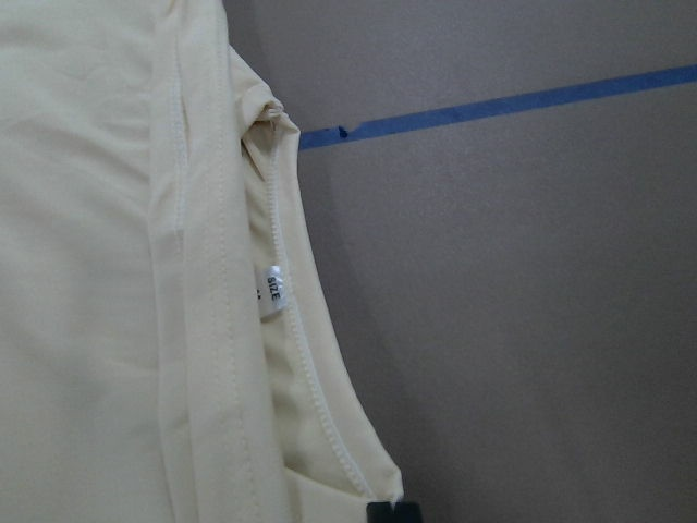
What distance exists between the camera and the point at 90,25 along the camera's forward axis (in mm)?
273

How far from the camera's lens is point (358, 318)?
0.696ft

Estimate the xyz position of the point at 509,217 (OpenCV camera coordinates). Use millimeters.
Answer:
(73, -19, 230)

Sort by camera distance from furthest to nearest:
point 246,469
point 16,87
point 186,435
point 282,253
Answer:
point 16,87 → point 282,253 → point 186,435 → point 246,469

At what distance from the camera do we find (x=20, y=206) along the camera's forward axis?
0.746ft

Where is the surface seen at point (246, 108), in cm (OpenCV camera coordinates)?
(-4.7, -7.0, 23.2)

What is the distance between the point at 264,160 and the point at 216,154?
0.078 feet

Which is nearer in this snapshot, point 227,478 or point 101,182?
point 227,478

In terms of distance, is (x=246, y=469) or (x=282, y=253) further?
(x=282, y=253)

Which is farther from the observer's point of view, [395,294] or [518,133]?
[518,133]

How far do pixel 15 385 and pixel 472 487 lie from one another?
0.595 ft

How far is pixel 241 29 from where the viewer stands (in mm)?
282

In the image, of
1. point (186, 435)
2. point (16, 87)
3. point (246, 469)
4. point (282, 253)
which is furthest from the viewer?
point (16, 87)

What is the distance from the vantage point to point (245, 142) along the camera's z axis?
0.757 ft

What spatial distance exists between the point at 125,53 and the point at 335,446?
223mm

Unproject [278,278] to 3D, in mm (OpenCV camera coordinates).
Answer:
(-29, 8, 207)

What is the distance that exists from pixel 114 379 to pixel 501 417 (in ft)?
0.51

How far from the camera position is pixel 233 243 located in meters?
0.20

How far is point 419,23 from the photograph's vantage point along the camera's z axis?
27.7cm

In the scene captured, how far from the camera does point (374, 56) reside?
270 millimetres

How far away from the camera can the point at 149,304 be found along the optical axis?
0.21 metres

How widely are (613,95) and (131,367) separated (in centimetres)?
26.0

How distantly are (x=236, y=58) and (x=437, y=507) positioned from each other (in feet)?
0.73
